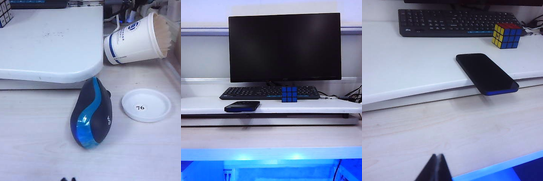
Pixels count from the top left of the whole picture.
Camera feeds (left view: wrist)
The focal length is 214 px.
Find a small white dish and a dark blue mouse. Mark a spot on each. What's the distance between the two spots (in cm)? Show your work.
Small white dish: pixel (146, 105), depth ~ 31.8 cm
Dark blue mouse: pixel (92, 113), depth ~ 24.5 cm
Offset across the image ~ 8.1 cm
Depth offset = 31.8 - 24.5 = 7.3 cm
Straight-line distance = sqrt(offset across the image**2 + depth offset**2) = sqrt(8.1**2 + 7.3**2) = 10.9 cm
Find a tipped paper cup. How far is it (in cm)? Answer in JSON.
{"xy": [137, 38], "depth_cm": 34.6}
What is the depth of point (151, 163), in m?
0.248
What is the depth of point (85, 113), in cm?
24.4
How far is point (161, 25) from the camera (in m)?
0.366
